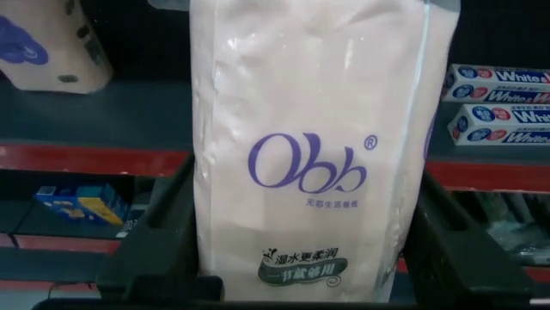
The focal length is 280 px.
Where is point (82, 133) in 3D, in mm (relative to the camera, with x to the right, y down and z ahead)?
(-278, -30, 401)

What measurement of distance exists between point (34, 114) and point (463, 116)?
2.026 feet

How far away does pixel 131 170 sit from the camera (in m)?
0.399

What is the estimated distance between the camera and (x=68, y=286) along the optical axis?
3.416 feet

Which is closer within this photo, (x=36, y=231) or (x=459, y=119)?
(x=459, y=119)

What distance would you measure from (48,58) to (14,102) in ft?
0.388

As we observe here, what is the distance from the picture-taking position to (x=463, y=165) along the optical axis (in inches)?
14.45

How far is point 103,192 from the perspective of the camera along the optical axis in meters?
0.667

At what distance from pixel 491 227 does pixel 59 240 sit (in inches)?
44.99

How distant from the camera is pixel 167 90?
0.453 metres

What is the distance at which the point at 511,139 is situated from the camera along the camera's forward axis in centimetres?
37.1

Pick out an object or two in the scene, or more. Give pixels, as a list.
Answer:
- pale pink tissue roll pack (314, 146)

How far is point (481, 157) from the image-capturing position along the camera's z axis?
14.50 inches

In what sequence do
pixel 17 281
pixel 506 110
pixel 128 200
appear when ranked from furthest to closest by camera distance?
pixel 17 281 → pixel 128 200 → pixel 506 110

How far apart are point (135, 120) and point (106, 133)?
4.3cm

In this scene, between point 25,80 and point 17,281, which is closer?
point 25,80

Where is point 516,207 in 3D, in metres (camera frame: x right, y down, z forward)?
(0.662, 0.146, 0.764)

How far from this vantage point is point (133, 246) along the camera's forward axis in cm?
7.2
